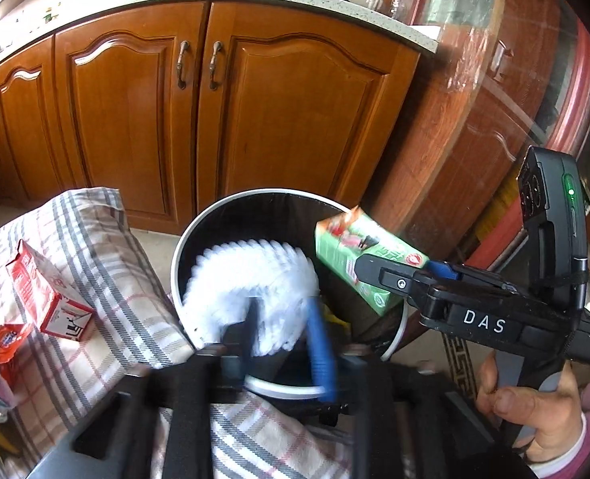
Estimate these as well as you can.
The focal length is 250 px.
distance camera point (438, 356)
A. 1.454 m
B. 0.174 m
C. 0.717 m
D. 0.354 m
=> C
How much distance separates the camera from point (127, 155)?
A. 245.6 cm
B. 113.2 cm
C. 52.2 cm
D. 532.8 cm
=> C
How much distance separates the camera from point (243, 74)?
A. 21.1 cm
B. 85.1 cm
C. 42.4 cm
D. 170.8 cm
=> C
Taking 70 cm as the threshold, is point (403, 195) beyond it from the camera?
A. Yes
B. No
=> B
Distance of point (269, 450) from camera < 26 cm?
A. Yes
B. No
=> A
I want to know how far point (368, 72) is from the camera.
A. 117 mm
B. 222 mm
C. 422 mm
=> C
